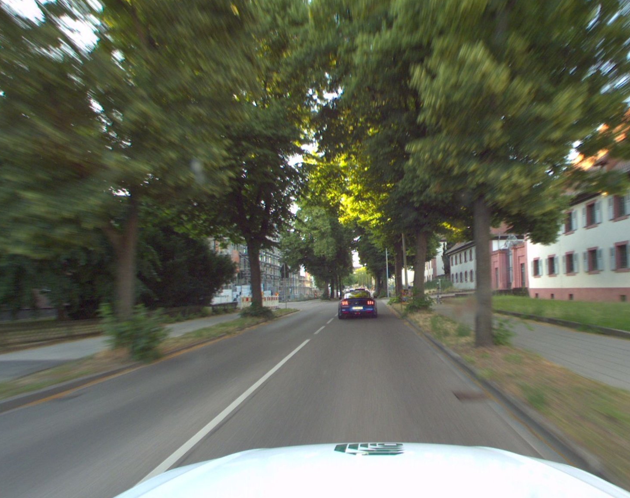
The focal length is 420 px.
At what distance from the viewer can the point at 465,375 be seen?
22.6 feet

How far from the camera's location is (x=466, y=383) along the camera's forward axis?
6.32 metres

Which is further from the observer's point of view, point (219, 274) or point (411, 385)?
point (219, 274)

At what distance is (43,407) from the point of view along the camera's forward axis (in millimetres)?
6665

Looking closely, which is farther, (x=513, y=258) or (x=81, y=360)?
(x=513, y=258)

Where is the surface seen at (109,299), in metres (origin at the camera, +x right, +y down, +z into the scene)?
(-9.57, 2.42, 21.02)

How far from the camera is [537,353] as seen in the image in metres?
7.53

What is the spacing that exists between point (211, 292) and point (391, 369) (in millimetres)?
23413

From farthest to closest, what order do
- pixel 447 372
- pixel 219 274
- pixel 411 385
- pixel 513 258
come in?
pixel 513 258 → pixel 219 274 → pixel 447 372 → pixel 411 385

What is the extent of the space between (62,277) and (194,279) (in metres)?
7.89

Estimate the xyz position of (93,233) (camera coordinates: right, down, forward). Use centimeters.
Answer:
(-446, -27, 922)

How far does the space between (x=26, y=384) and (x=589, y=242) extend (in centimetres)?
2964

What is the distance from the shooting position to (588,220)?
26185mm

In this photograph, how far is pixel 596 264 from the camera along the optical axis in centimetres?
2560

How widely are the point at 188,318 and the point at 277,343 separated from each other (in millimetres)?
11705

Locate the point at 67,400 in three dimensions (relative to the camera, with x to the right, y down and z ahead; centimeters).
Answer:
(-386, 239, 696)

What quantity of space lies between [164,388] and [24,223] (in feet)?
15.9

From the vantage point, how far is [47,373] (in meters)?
8.90

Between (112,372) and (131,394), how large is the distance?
88.9 inches

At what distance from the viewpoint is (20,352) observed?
12381 mm

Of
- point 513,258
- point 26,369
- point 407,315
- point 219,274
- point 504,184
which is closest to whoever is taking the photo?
point 504,184

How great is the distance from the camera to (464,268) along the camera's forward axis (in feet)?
199
